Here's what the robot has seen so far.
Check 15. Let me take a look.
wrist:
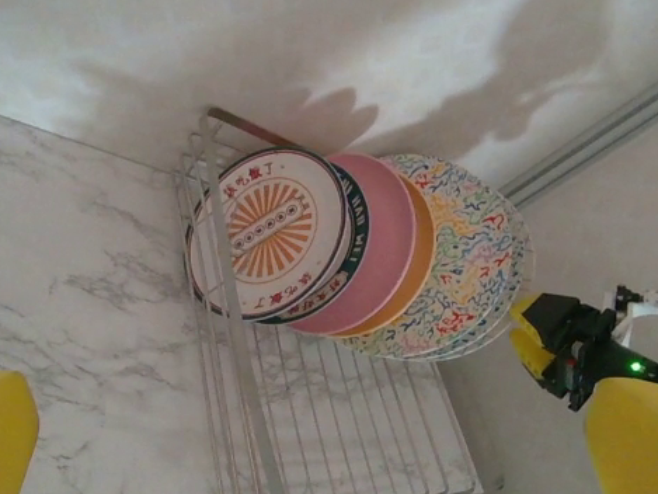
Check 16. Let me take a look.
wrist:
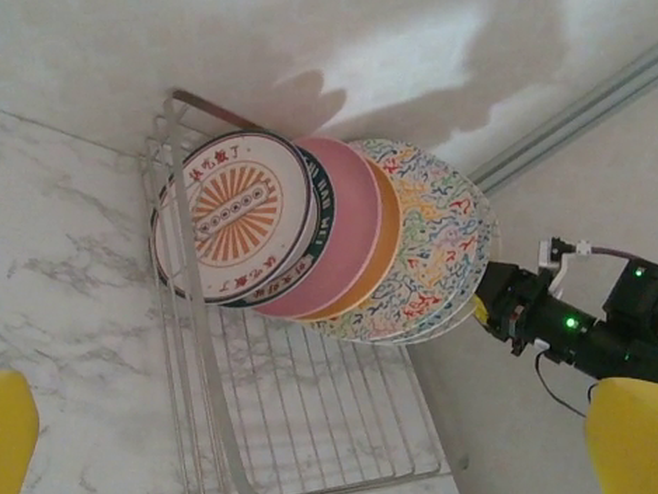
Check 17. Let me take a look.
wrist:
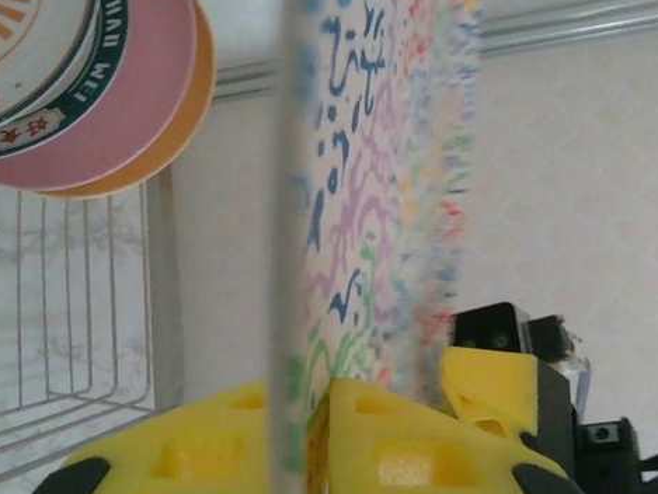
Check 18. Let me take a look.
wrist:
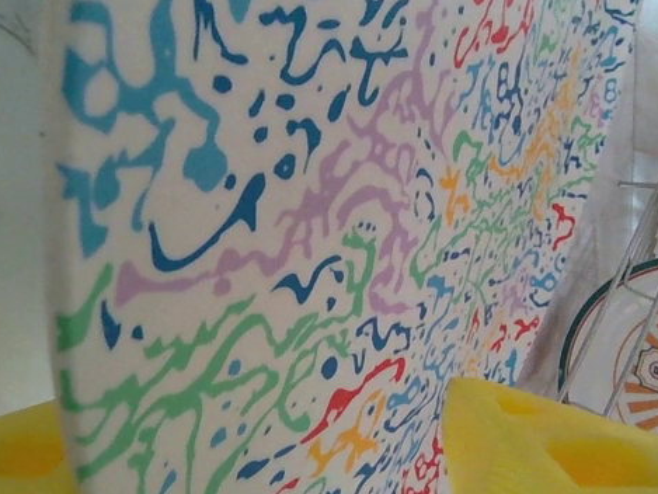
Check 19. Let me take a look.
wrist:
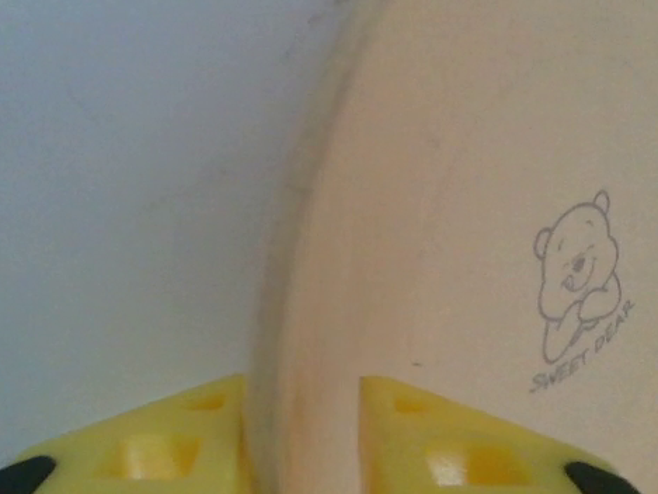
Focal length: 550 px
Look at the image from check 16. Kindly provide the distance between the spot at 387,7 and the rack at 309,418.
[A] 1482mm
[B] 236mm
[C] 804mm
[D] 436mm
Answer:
D
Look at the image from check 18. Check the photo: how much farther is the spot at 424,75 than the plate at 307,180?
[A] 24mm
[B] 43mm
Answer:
A
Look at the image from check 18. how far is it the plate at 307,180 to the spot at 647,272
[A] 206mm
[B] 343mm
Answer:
B
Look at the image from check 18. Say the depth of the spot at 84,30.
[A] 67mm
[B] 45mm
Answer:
B
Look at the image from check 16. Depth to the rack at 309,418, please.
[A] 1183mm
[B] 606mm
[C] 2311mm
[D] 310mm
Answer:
B
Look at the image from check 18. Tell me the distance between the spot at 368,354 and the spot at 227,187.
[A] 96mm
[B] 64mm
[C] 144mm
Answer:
B
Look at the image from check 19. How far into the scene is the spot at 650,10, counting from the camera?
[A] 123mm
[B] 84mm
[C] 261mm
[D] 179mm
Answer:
A
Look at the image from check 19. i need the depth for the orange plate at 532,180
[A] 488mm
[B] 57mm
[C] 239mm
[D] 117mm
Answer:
D
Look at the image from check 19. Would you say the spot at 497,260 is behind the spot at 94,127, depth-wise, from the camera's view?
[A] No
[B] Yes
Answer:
B
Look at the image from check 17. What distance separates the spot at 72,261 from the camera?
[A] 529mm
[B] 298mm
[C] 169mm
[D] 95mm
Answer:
A
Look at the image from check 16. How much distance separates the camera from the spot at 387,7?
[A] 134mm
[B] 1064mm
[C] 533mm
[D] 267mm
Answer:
C
